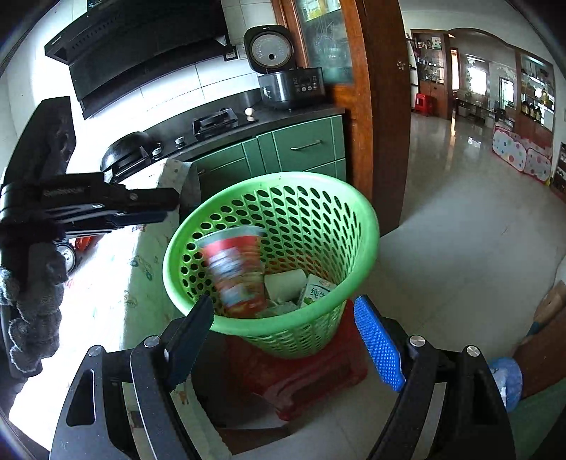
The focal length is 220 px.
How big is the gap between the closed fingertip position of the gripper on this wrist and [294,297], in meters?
0.295

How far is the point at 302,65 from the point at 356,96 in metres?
0.445

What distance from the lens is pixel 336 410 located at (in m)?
0.622

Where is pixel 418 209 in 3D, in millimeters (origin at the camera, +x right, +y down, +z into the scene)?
(973, -225, 1328)

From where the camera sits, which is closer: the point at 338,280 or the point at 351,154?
the point at 338,280

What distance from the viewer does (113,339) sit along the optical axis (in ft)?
0.504

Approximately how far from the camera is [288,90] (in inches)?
29.85

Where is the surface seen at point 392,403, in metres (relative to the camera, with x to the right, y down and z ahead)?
(0.426, 0.629, 0.587)

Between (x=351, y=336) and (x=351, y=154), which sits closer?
(x=351, y=336)

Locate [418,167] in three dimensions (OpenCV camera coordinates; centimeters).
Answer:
(133.4, -71.8, 174.5)

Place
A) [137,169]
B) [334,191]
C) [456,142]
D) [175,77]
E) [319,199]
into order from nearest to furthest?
1. [334,191]
2. [319,199]
3. [137,169]
4. [175,77]
5. [456,142]

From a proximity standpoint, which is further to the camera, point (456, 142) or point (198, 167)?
point (456, 142)

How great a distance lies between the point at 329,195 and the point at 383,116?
705mm

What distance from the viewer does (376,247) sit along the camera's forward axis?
204 mm

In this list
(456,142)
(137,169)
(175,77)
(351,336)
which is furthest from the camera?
(456,142)

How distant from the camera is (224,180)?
795 mm

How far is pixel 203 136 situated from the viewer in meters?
0.777

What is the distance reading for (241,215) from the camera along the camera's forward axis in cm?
37.8

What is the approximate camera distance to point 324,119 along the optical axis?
79.0 centimetres

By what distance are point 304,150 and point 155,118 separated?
0.864 metres

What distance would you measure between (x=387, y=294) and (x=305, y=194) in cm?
82.6

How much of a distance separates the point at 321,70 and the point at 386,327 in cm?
102.5

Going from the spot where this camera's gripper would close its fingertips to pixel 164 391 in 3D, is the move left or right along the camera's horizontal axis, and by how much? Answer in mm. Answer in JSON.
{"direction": "left", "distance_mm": 37}

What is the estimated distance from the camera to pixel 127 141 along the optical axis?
72.7 centimetres

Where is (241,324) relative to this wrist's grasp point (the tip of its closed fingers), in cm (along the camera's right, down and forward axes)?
(-3.5, 3.4, 4.3)

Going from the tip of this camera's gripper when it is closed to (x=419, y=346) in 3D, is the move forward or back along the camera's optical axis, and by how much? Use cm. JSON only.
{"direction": "back", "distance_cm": 6.3}

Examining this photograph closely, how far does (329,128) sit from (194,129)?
0.587 m
